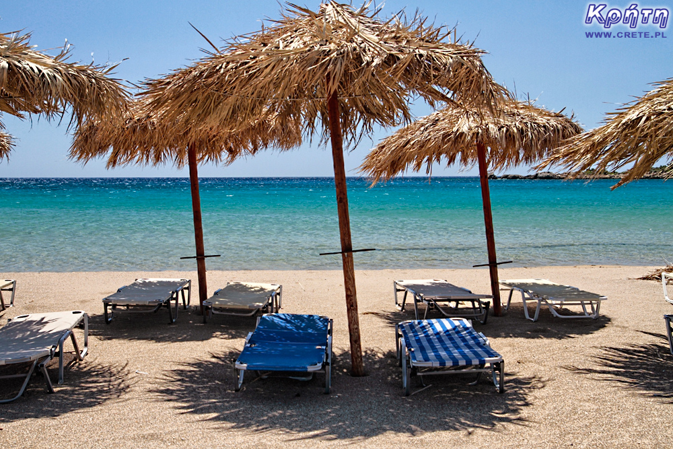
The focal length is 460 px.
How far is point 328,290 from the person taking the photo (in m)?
7.39

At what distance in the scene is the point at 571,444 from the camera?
2650 mm

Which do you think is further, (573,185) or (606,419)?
(573,185)

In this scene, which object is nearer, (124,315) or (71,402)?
(71,402)

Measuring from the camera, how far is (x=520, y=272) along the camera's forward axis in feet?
31.7

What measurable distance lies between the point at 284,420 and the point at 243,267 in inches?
311

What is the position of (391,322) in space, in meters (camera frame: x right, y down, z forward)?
(0.66, 1.17, 5.54)

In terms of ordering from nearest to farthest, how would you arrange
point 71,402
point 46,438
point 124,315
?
point 46,438
point 71,402
point 124,315

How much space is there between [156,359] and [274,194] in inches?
1749

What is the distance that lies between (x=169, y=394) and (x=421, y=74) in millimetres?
2896

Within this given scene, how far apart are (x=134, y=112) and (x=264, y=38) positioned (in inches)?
77.5

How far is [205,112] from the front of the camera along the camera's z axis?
3.63m

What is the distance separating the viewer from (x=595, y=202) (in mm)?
37594

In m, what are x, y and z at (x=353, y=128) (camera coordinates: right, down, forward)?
(0.16, -0.90, 4.36)

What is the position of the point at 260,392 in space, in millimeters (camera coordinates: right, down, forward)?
(-571, 1270, 3500)

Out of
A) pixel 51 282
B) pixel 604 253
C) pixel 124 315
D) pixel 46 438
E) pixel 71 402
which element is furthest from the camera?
pixel 604 253

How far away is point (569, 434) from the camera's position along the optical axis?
2.77m

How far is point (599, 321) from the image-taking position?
5383 millimetres

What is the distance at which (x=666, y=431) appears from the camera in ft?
9.02

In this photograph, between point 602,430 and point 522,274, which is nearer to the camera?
point 602,430

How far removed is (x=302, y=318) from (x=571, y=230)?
1690 cm

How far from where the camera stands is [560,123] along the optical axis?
215 inches

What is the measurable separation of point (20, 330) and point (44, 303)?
8.64 ft
